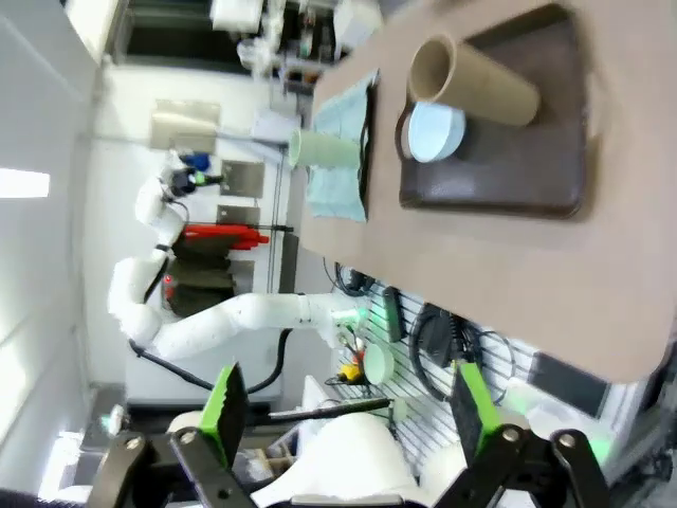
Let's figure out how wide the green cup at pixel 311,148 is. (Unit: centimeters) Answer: Approximately 7.6 cm.
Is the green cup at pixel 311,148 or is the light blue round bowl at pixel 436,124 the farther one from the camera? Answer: The green cup is the farther one.
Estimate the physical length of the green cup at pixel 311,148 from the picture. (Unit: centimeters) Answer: 17.0 cm, roughly.
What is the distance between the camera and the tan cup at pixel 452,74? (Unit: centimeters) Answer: 35.8 cm.
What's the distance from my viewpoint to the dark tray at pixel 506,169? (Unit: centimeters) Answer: It's about 49.3 cm away.
